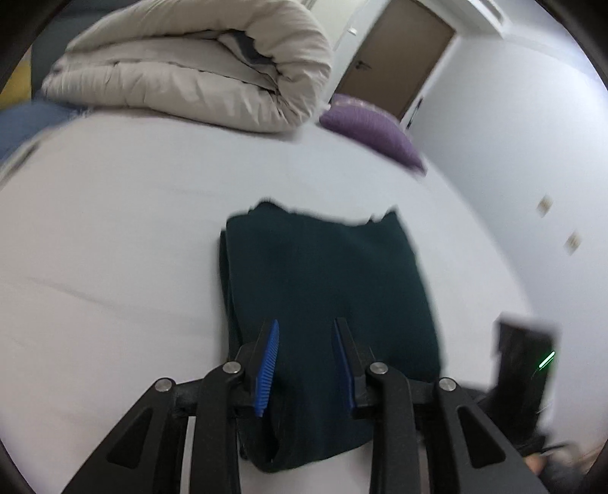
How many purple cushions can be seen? There is one purple cushion.
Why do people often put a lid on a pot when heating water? A lid keeps the heat in, so the water boils faster.
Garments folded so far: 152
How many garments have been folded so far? 152 garments
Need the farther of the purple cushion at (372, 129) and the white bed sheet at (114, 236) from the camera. purple cushion
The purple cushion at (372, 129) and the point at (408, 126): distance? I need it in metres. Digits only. 2.18
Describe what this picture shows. A robot gripper reaches over a folded dark green cloth item on a white bed, with a bundled pale duvet and a purple cushion farther back.
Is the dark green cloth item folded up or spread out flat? Folded up
